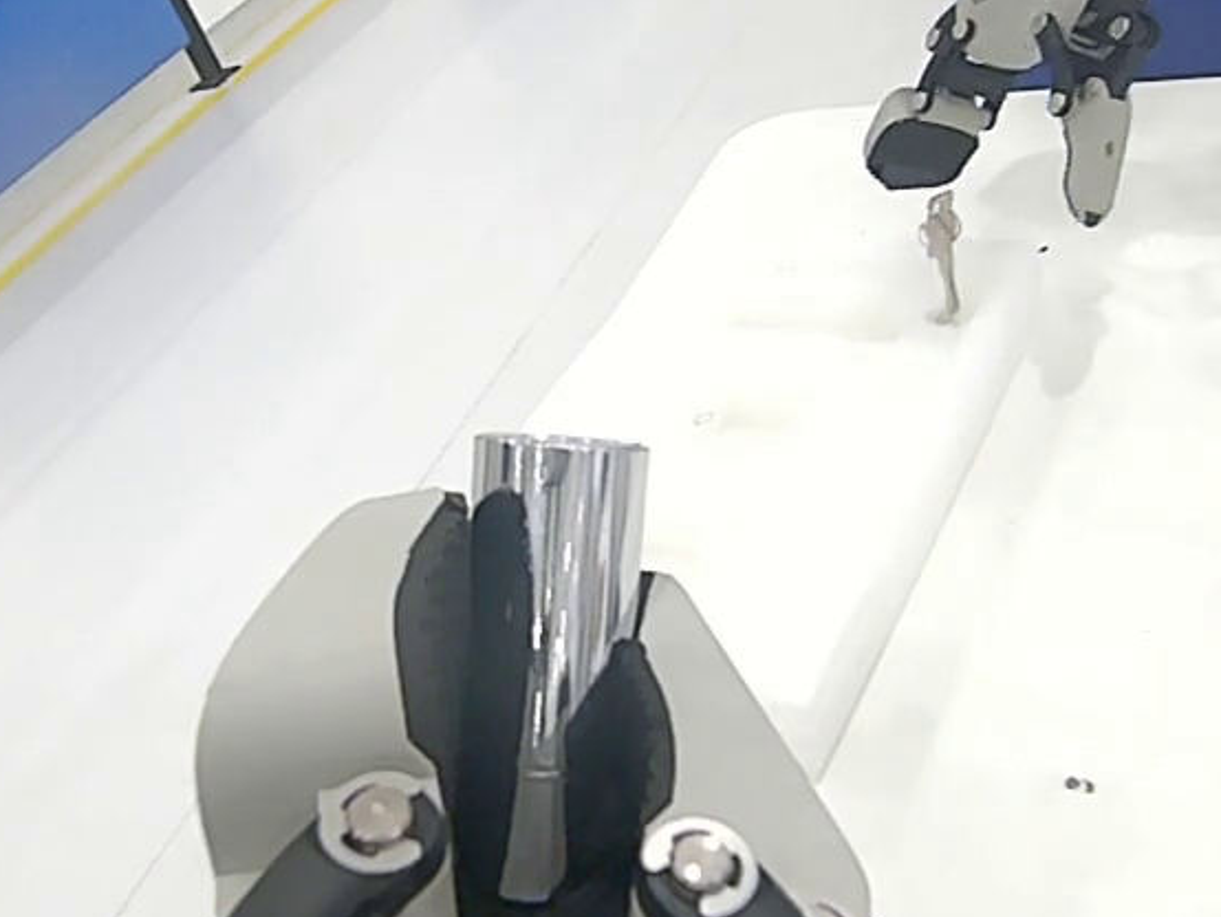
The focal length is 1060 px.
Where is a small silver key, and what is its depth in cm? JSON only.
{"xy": [942, 225], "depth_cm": 51.0}
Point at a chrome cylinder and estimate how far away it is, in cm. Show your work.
Pixel: (578, 492)
Edge pixels: (559, 437), (559, 882)
Apparent size = 882 − 437 = 445 px
Physical size ≈ 4.9 cm
Distance = focal length × physical size / apparent size = 1060 × 4.9 / 445 = 11.7 cm
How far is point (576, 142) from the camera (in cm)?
226.4
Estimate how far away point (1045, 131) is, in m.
0.658
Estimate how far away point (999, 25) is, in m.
0.445
